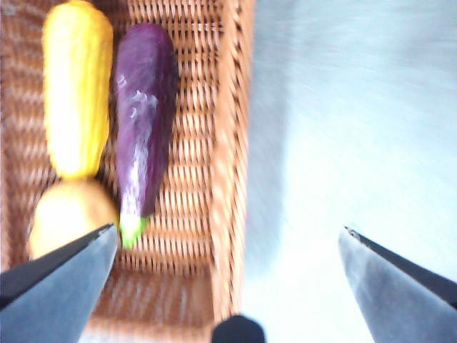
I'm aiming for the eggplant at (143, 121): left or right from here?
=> Left
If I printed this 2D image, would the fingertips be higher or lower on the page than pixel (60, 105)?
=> Lower
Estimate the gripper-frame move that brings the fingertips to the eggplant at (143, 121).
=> Left by 6.1 cm, up by 2.5 cm, forward by 10.0 cm
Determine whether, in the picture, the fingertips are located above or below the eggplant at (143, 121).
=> Below
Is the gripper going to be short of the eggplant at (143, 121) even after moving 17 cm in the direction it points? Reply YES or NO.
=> NO
